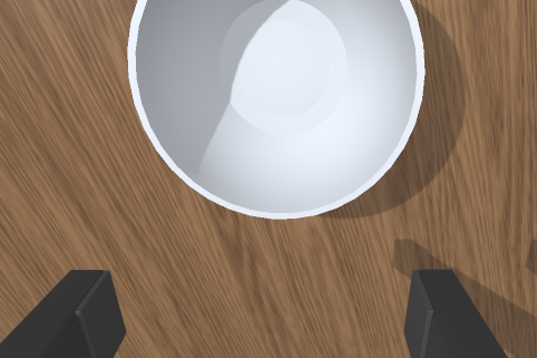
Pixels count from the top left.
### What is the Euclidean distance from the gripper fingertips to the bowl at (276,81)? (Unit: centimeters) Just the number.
14.2

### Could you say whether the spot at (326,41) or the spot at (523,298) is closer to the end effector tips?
spot at (326,41)

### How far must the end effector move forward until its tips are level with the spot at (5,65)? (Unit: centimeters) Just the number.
14.6

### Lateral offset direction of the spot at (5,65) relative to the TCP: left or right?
left

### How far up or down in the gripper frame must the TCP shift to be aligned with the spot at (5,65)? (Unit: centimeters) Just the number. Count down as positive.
-3.0

